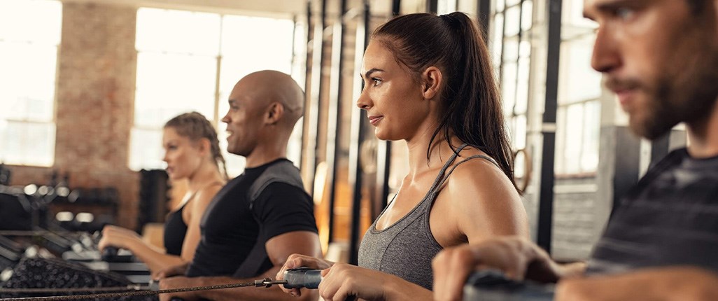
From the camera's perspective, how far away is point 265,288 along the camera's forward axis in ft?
7.58

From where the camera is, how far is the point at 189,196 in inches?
141

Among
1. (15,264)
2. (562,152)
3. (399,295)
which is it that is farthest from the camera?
(562,152)

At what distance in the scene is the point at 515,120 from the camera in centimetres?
448

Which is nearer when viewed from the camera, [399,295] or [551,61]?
[399,295]

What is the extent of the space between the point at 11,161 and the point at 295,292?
12391 mm

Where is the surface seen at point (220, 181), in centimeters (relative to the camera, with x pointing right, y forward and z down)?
(-58, 359, 13)

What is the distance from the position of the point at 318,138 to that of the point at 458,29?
8243 mm

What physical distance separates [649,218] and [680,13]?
7.6 inches

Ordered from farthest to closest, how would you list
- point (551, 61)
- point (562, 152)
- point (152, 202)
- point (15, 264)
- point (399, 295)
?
point (152, 202)
point (562, 152)
point (15, 264)
point (551, 61)
point (399, 295)

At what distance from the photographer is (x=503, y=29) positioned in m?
4.30

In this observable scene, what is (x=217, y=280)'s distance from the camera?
240 centimetres

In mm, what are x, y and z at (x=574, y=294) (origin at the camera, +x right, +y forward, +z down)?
(160, 632, 107)

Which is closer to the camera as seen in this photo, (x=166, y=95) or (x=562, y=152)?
(x=562, y=152)

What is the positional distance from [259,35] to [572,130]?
278 inches

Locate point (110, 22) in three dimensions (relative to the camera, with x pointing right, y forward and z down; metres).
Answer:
(-3.84, 13.13, -1.98)

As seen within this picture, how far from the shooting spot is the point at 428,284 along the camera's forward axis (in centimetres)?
156

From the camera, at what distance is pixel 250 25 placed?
44.4ft

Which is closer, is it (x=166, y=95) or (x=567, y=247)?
(x=567, y=247)

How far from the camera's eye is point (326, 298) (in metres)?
1.37

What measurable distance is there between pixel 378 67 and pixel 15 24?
40.5 ft

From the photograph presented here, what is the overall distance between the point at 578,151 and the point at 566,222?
720 mm

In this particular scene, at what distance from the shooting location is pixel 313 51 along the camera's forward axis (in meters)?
11.0
